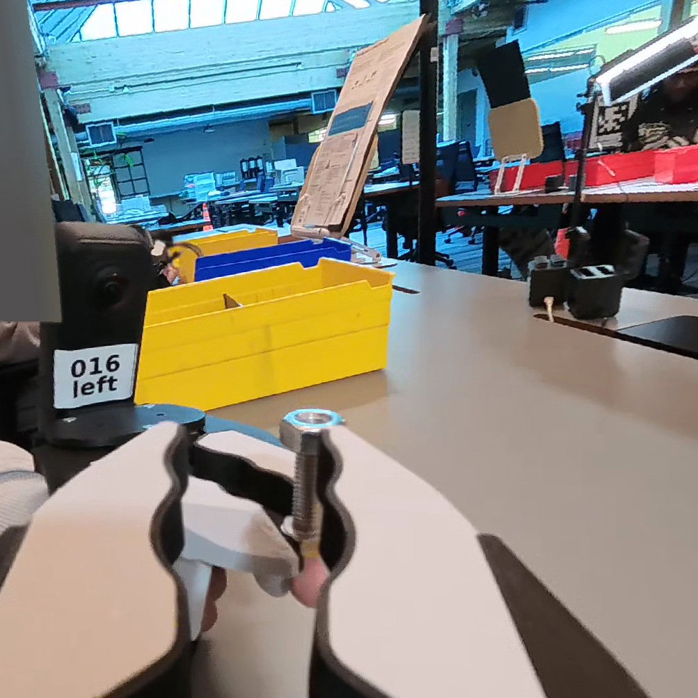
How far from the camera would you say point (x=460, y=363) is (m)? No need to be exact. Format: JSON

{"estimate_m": 0.66}

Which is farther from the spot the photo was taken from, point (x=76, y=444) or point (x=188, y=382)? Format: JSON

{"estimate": "point (x=188, y=382)"}

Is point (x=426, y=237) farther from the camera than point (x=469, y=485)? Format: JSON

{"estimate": true}

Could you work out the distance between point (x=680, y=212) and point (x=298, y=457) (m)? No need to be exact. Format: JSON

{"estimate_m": 2.42}

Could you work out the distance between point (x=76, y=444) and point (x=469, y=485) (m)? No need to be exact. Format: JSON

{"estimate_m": 0.28}

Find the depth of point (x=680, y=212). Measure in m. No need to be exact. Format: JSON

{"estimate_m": 2.26}

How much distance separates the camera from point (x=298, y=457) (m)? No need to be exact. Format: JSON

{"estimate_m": 0.15}

